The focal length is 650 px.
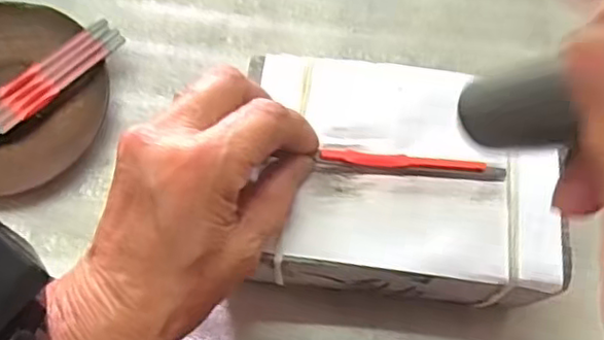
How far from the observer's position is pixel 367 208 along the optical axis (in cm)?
29.4

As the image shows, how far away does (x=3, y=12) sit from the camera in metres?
0.36

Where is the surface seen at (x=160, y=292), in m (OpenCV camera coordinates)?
(-0.052, 0.044, 0.232)

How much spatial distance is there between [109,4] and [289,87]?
144 mm

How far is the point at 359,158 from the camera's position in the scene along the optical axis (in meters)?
0.29

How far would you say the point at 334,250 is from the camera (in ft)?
0.95

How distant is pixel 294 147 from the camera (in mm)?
270

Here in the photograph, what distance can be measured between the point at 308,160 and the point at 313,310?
90mm

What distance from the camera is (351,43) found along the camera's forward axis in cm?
38.7

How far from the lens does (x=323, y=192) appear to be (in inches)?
11.55

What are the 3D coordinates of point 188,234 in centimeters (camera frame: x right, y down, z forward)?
(-4.1, 2.3, 23.0)

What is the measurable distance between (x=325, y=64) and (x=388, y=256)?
3.69 inches

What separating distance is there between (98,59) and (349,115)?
144 mm

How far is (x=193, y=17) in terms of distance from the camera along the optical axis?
1.255 ft

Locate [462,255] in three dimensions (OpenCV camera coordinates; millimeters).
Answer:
(66, 35, 293)

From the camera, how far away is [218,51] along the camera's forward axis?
378 millimetres

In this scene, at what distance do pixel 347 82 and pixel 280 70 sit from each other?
0.106 feet
